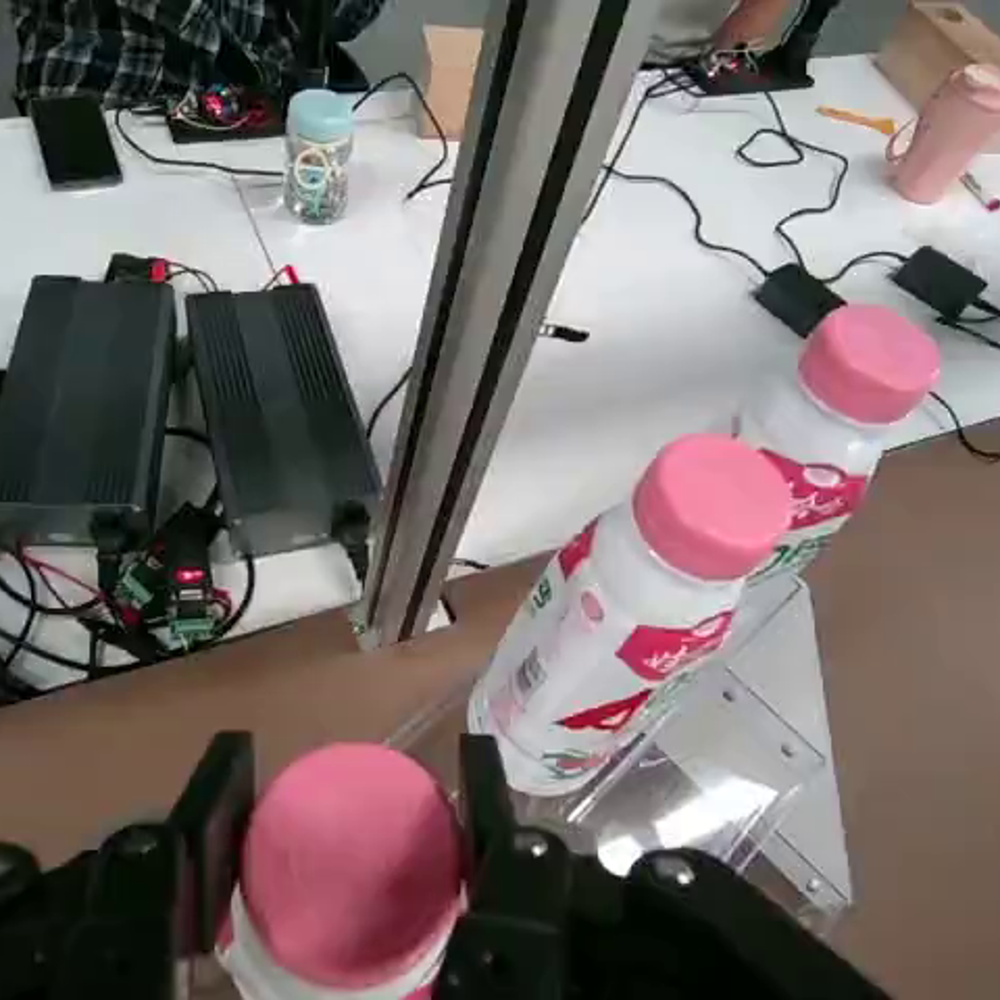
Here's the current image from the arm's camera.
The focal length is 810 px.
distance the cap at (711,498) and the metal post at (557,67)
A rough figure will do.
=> 15cm.
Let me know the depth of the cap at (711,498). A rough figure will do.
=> 22cm.
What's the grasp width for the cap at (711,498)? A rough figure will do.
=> 4cm.
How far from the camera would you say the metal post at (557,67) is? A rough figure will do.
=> 25cm.
